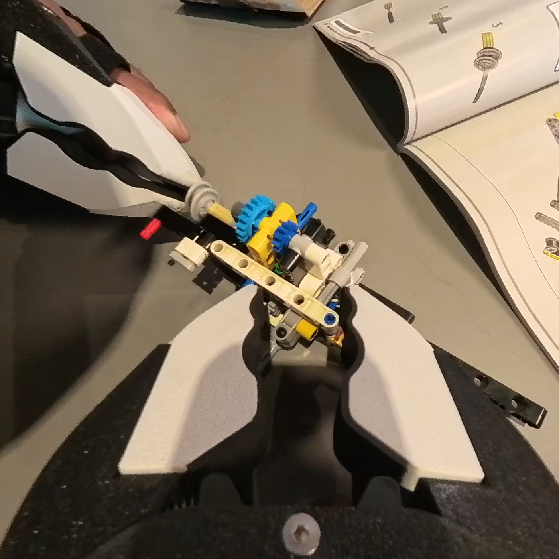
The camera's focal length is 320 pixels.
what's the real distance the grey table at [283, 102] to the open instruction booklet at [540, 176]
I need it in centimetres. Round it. Taking depth into account, the grey table at [283, 102] and the open instruction booklet at [540, 176] are 18 cm apart.
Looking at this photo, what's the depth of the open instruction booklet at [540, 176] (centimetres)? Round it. Seen from the camera, the open instruction booklet at [540, 176] lies at a depth of 16 cm.
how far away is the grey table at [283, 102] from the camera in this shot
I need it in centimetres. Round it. The scene depth at the grey table at [283, 102] is 26 cm.
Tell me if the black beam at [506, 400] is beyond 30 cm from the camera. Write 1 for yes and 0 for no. 0
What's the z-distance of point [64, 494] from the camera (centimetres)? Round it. Along the camera's viewing axis, point [64, 494] is 6 cm out.
